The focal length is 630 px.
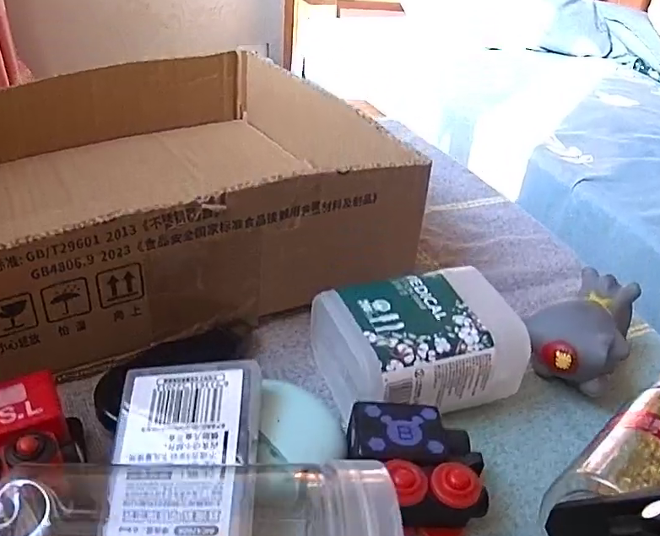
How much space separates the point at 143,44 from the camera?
56.34 inches

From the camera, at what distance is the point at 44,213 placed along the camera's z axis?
35.6 cm

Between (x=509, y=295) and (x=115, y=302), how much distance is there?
228 millimetres

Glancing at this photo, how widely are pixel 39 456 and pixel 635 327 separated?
13.40 inches

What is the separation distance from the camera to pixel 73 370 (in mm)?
266

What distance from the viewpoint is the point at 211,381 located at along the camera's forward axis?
0.764 feet

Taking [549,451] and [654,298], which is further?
[654,298]

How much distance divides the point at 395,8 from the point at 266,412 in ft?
4.610

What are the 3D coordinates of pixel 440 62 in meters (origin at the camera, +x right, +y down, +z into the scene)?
(0.229, -0.407, 1.193)

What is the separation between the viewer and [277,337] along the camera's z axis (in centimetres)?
31.1

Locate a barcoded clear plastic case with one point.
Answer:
(182, 430)

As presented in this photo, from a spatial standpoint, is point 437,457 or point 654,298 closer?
point 437,457

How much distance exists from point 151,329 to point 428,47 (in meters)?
1.162

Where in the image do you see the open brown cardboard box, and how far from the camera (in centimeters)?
(164, 242), 25.7 centimeters

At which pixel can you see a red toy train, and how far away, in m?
(8, 430), 0.194 m

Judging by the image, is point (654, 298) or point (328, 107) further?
point (654, 298)

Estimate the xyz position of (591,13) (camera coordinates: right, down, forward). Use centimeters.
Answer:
(75.8, -73.0, 156.7)

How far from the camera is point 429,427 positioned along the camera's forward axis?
0.772 ft

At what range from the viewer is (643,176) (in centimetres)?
87.2

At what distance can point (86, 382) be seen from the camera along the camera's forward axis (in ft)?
0.878
